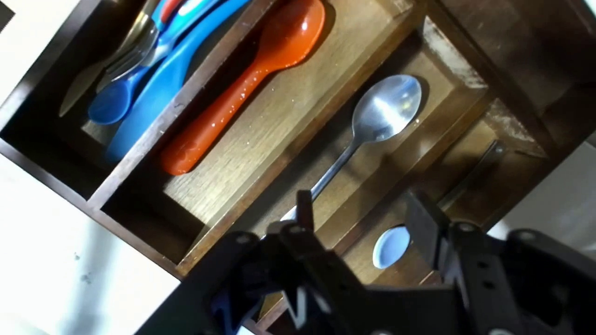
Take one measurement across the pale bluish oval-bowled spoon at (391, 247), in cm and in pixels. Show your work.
Actual span ≈ 2.5 cm
Edge pixels: (378, 238), (402, 255)
Apparent span = sqrt((402 - 378)^2 + (255 - 238)^2) = 29 px
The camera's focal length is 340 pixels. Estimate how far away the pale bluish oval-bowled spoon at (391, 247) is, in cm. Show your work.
Distance from the camera = focal length * actual span / apparent span = 340 * 2.5 / 29 = 29.3 cm
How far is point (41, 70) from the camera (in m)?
0.199
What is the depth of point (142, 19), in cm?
21.8
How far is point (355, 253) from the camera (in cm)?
28.4
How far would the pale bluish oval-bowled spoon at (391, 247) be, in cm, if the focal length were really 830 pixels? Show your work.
Distance from the camera = focal length * actual span / apparent span = 830 * 2.5 / 29 = 71.6 cm
